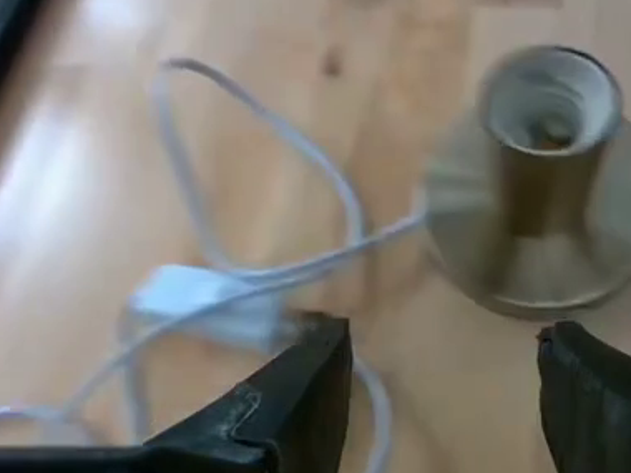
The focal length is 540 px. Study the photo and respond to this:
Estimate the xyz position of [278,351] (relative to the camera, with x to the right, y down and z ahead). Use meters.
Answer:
(-0.015, 0.048, 0.227)

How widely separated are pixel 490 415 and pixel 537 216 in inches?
3.04

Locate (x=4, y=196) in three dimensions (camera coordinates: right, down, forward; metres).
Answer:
(-0.165, -0.021, 0.316)

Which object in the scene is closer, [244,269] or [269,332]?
[269,332]

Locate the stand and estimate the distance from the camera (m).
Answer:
[545,180], 0.157 m

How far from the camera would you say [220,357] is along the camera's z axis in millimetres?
239

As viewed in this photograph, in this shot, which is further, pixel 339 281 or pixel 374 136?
pixel 374 136

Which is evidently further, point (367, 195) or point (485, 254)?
point (367, 195)

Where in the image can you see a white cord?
(229, 302)

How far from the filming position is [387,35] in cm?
28.2

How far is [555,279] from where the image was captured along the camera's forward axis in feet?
0.66

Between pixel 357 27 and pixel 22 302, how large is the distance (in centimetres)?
21.9

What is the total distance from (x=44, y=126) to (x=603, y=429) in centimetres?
33.4

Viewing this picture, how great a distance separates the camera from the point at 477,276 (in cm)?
21.3

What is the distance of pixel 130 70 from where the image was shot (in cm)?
32.8

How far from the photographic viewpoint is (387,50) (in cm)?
27.8

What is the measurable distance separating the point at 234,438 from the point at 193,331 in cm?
16.9

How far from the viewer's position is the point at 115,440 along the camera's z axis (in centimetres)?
23.8

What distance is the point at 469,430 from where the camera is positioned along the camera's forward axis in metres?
0.20
